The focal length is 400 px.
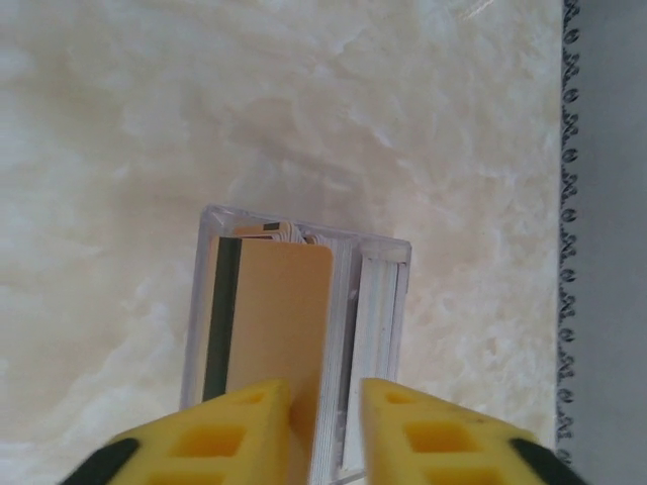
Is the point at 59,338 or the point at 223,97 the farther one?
the point at 223,97

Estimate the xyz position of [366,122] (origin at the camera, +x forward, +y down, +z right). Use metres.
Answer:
(0.228, -0.071, 0.025)

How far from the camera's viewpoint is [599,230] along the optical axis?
0.355 m

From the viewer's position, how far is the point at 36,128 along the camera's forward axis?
15.2 centimetres

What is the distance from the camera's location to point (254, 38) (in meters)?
0.195

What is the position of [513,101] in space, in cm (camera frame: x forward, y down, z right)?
(29.4, -10.8, 14.1)

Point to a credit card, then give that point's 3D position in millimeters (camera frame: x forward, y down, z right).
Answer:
(279,314), at (97, 17, -11)

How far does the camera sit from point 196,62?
0.181 metres

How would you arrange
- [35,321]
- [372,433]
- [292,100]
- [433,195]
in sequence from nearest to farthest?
[372,433], [35,321], [292,100], [433,195]

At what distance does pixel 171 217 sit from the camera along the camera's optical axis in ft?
0.578

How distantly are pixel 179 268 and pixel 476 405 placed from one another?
221mm

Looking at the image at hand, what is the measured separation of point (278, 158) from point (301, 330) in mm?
129

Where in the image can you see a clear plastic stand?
[388,302]

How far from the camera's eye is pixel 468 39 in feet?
0.888

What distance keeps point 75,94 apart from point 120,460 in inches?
6.00

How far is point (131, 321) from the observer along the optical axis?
16.8cm

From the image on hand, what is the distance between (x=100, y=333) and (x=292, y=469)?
0.372 ft

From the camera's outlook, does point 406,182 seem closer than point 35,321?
No

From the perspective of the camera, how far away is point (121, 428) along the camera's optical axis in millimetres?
166
